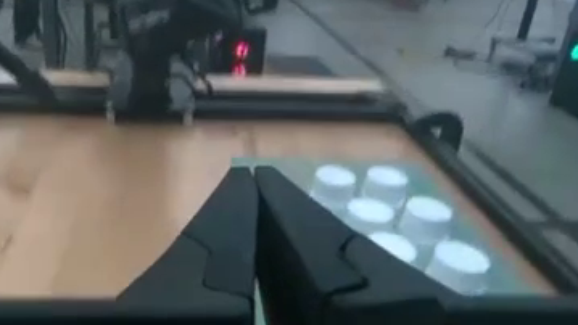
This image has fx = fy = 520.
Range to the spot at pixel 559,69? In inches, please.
Approximately 140.0 inches
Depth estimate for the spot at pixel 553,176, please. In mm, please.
Approximately 2673 millimetres
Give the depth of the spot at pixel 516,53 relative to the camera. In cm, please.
Approximately 415.3 centimetres
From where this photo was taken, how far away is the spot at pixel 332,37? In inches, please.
Approximately 167.6 inches
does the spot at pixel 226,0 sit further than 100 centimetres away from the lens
Nope
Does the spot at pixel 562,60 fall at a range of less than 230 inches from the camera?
Yep
